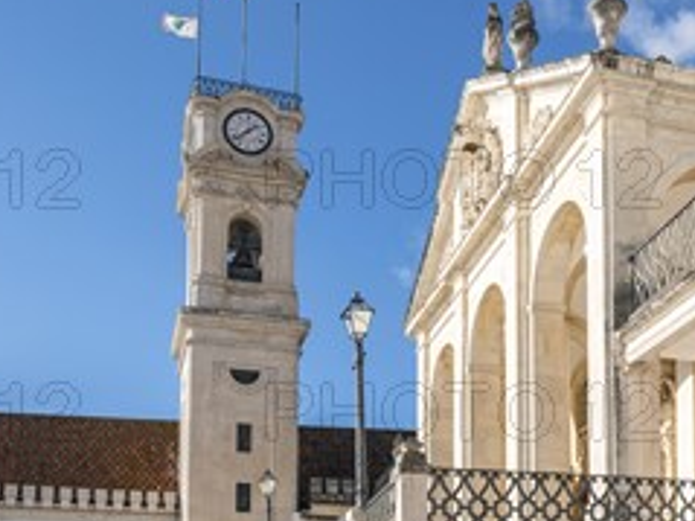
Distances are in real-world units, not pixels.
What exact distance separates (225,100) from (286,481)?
11.4 metres

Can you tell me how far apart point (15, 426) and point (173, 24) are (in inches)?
500

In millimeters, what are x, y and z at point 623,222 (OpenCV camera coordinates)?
(3421, -476, 17926)

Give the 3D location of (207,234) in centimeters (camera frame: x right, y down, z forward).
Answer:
(-390, -73, 4251)

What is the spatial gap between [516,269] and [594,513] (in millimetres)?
6409

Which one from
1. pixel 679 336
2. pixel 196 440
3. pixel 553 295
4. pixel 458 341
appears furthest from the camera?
pixel 196 440

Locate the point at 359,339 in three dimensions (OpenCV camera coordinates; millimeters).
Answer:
(141, 905, 16950)

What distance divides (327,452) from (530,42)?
2524 centimetres

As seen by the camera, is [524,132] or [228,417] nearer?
[524,132]

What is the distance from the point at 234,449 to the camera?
4124 cm

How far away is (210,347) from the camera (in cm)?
4142

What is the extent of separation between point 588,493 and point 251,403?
1088 inches

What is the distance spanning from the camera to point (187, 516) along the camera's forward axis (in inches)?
1588

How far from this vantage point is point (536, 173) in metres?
20.7

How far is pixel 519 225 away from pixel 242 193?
22709mm

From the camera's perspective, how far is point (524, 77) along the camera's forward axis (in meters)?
21.8

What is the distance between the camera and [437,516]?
47.8ft

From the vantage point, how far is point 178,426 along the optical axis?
4604 centimetres

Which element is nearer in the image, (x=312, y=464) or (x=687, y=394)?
(x=687, y=394)

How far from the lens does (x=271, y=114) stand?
146ft

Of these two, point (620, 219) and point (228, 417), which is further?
point (228, 417)

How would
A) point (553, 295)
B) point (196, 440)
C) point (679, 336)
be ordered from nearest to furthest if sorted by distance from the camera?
point (679, 336) → point (553, 295) → point (196, 440)

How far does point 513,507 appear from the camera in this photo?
14089 mm
